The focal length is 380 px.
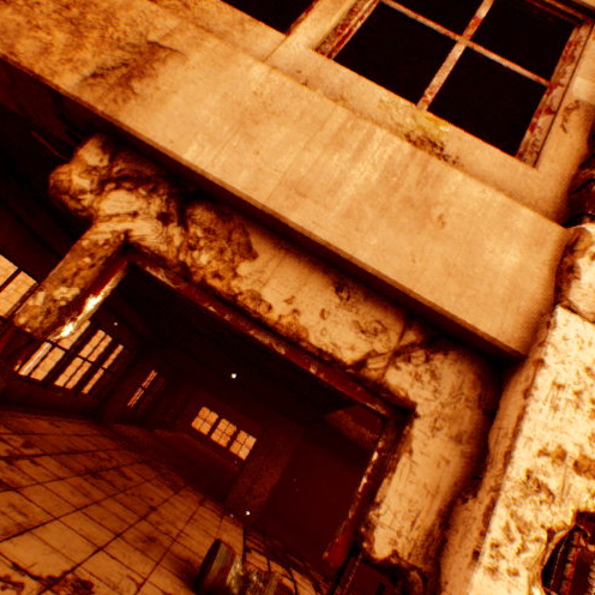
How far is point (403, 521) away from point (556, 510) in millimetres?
476

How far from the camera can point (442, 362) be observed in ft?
5.11

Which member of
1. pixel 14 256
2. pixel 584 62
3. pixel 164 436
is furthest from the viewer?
pixel 164 436

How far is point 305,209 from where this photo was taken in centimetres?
157

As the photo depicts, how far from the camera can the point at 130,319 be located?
8867 mm

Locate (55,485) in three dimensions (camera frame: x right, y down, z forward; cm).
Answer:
(-296, 230, 474)

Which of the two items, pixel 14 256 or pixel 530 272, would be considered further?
pixel 14 256

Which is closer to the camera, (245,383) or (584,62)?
(584,62)

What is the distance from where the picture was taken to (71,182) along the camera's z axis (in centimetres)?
164

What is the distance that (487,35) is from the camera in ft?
11.5

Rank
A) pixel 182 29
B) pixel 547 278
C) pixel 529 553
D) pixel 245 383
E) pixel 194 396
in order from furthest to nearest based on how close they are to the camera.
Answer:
pixel 194 396 → pixel 245 383 → pixel 182 29 → pixel 547 278 → pixel 529 553

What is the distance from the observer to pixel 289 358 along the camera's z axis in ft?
5.08

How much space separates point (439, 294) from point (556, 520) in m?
0.81

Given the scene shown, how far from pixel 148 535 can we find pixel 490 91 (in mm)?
6565

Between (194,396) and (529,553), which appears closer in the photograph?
(529,553)

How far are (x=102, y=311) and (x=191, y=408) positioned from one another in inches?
659

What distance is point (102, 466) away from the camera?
6.68 meters

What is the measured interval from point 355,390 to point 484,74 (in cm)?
381

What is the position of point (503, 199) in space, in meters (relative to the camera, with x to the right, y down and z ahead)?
(0.92, -0.44, 1.71)

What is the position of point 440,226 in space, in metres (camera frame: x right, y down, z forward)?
(0.61, -0.30, 1.62)

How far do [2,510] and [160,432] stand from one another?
1365 cm

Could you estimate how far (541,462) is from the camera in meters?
1.25

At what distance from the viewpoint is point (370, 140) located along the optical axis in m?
1.73
